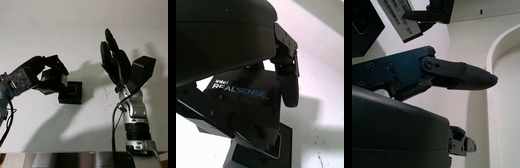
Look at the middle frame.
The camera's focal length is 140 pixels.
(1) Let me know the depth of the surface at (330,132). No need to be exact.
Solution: 39 centimeters
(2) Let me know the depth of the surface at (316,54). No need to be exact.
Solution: 69 centimeters
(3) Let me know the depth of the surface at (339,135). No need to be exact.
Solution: 40 centimeters
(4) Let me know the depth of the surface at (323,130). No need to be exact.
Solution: 38 centimeters
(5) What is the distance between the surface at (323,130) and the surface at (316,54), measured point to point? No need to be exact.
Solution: 43 centimeters
